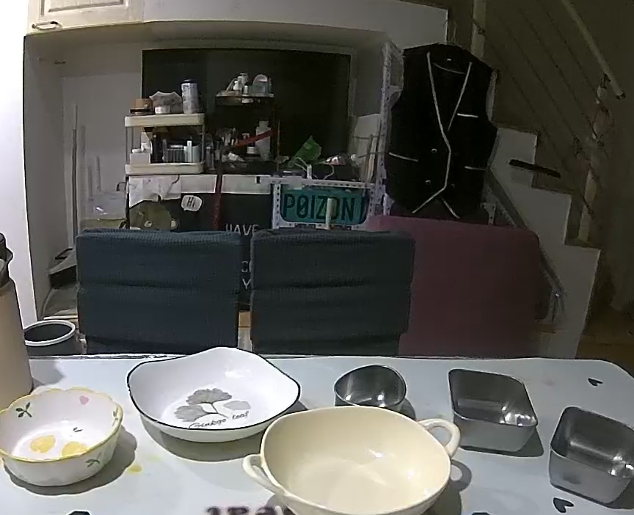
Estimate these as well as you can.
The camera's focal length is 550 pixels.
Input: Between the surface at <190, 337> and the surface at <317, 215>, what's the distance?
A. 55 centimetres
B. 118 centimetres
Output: B
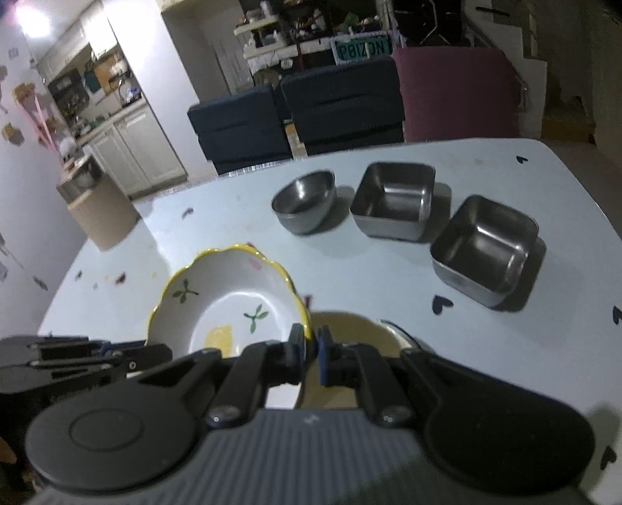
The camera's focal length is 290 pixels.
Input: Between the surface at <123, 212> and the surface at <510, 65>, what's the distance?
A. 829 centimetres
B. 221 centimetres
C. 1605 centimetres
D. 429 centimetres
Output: B
